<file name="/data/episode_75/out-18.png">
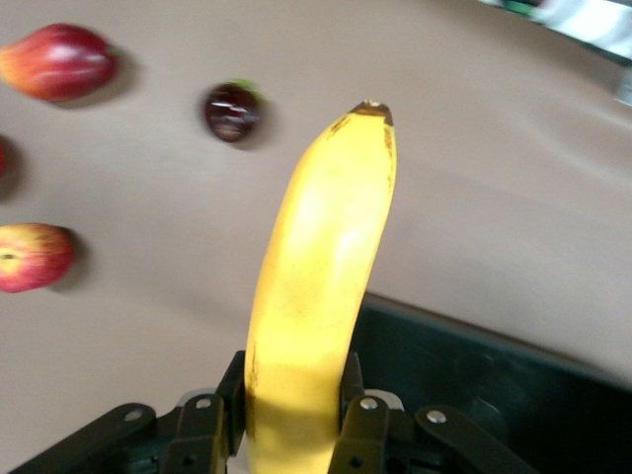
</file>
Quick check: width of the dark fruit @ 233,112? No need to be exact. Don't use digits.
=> six centimetres
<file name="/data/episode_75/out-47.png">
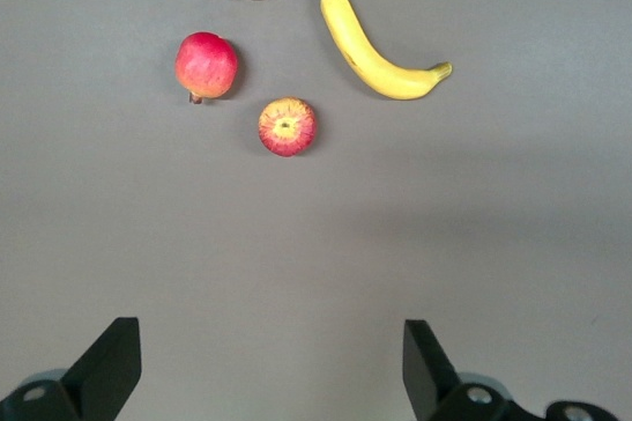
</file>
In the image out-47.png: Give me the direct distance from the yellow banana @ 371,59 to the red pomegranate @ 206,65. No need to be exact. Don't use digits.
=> twenty centimetres
